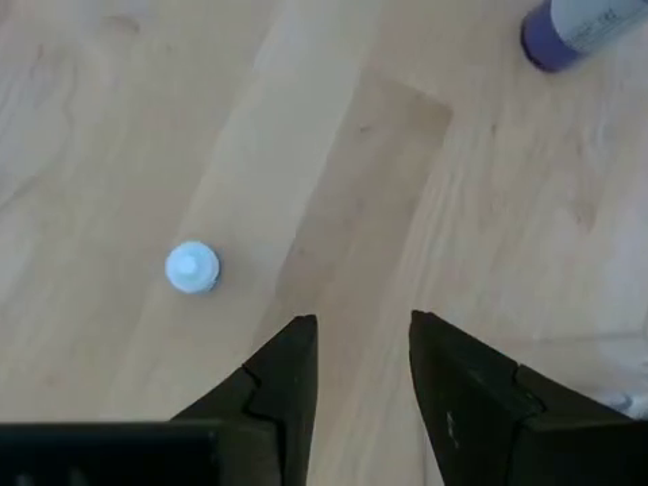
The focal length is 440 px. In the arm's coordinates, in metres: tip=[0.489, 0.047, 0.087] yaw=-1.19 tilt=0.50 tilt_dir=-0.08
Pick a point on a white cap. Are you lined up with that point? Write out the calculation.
White cap: pixel (191, 262)
Going straight down, the gripper lands at: (300, 309)
Error right in the image ≈ -0.045 m
Error up in the image ≈ 0.018 m
Image right, in the arm's axes = (cos(yaw), sin(yaw)) = (cos(-1.19), sin(-1.19)) = (0.372, -0.928)
Image up, in the arm's axes = (-sin(yaw), cos(yaw)) = (0.928, 0.372)
Move = error right × image right + error up × image up = -0.045 × (0.372, -0.928) + 0.018 × (0.928, 0.372) = (0.000, 0.048) m
Goal = tip + move = (0.489, 0.047) + (0.000, 0.048) = (0.489, 0.095) m
Length of the move = √(0.000² + 0.048²) = 0.048 m
Lined up (within 0.02 m)? 0.048 ≥ 0.02, so no
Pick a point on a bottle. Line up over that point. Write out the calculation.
Bottle: pixel (569, 26)
Going straight down, the gripper lands at: (300, 309)
Error right in the image ≈ 0.116 m
Error up in the image ≈ 0.127 m
Image right, in the arm's axes = (cos(yaw), sin(yaw)) = (cos(-1.19), sin(-1.19)) = (0.372, -0.928)
Image up, in the arm's axes = (-sin(yaw), cos(yaw)) = (0.928, 0.372)
Move = error right × image right + error up × image up = 0.116 × (0.372, -0.928) + 0.127 × (0.928, 0.372) = (0.161, -0.060) m
Goal = tip + move = (0.489, 0.047) + (0.161, -0.060) = (0.650, -0.013) m
Length of the move = √(0.161² + (-0.060)²) = 0.172 m
Lined up to begin with (within 0.02 m)? 0.172 ≥ 0.02, so no
